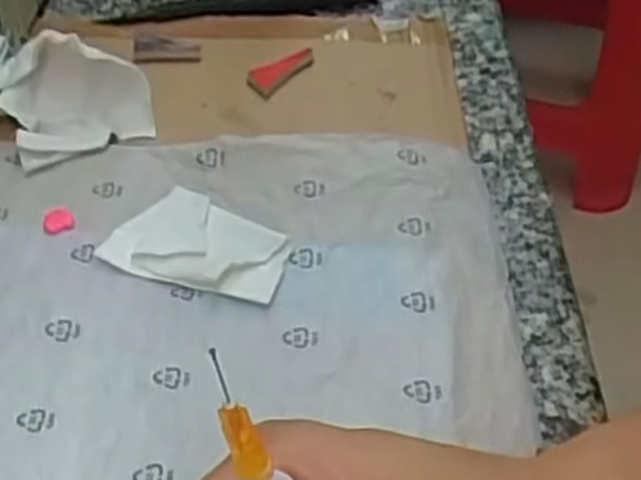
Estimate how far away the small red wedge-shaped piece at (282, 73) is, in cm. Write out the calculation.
Endpoints: (254, 91), (310, 47)
True size ≈ 3.3 cm
Apparent size = √((310 − 254)² + (91 − 47)²) = 71 px
Focal length ≈ 940 px
Depth = focal length × true size ÷ apparent size = 940 × 3.3 ÷ 71 = 43.7 cm
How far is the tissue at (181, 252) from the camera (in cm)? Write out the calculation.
Endpoints: (115, 229), (278, 286)
True size ≈ 6.5 cm
Apparent size = √((278 − 115)² + (286 − 229)²) = 173 px
Depth = focal length × true size ÷ apparent size = 940 × 6.5 ÷ 173 = 35.3 cm
